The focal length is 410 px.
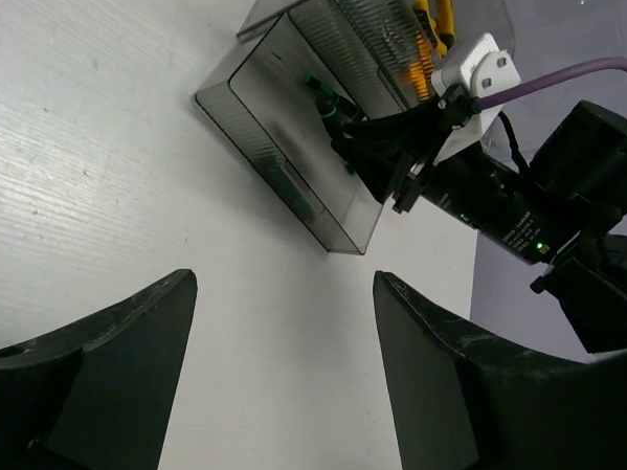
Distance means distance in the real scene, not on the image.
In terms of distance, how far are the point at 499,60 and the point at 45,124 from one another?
29.5 centimetres

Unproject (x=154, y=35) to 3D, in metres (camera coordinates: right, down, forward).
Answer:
(-0.129, -0.162, 0.326)

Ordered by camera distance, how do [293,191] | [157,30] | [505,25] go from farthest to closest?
[505,25] → [293,191] → [157,30]

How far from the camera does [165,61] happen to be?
1.094ft

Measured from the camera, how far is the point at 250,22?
1.262ft

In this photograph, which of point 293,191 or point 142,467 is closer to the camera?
point 142,467

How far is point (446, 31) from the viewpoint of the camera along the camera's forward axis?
0.429m

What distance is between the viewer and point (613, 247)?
295mm

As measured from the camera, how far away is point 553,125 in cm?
85.5

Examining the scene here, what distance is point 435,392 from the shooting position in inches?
3.22

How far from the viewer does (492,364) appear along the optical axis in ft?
0.212

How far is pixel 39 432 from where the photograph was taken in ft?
0.202

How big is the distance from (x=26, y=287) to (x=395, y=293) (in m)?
0.251

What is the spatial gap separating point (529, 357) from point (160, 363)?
9.1 centimetres

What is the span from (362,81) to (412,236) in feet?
1.036

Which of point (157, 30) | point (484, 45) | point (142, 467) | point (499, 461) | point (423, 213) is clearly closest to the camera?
point (499, 461)

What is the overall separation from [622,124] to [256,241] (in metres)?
0.301

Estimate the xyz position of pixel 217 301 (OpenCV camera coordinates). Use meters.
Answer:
(-0.087, 0.061, 0.370)

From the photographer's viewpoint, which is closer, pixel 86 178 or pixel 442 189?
pixel 86 178

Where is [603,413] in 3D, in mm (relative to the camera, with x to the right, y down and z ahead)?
(29, 18, 42)

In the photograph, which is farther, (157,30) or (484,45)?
(157,30)

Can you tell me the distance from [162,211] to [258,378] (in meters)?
0.190

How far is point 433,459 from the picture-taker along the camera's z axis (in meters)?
0.084
